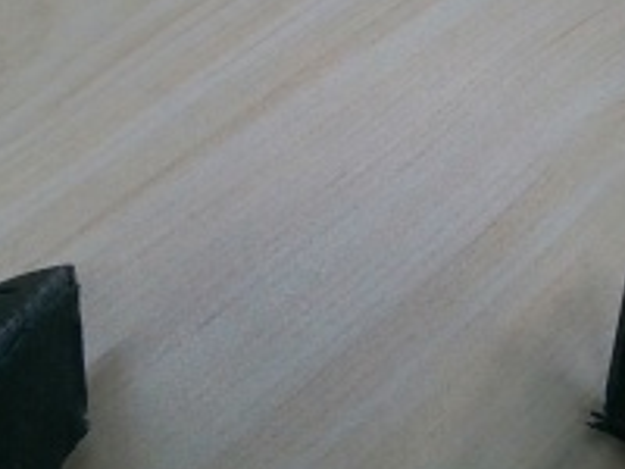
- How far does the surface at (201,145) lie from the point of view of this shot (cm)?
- 12.8 centimeters
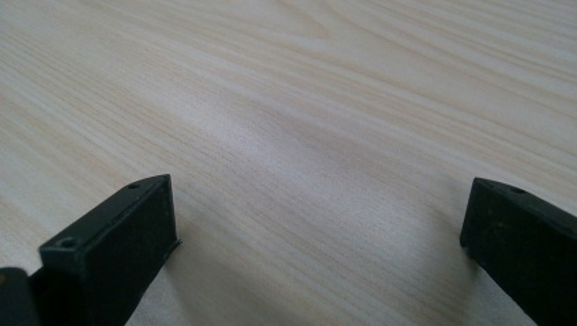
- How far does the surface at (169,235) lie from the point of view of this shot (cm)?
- 8.2 centimeters
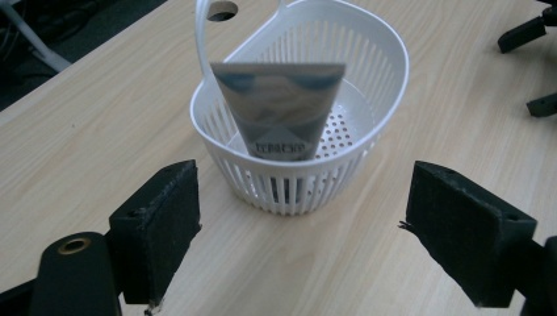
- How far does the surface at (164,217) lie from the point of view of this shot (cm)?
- 7.3 centimeters
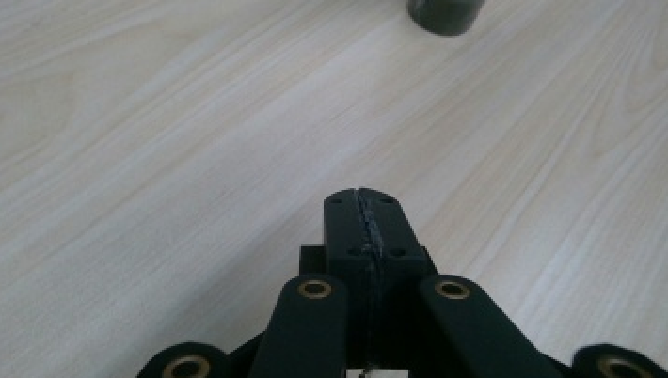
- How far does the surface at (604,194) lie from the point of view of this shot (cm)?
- 18.3 centimeters
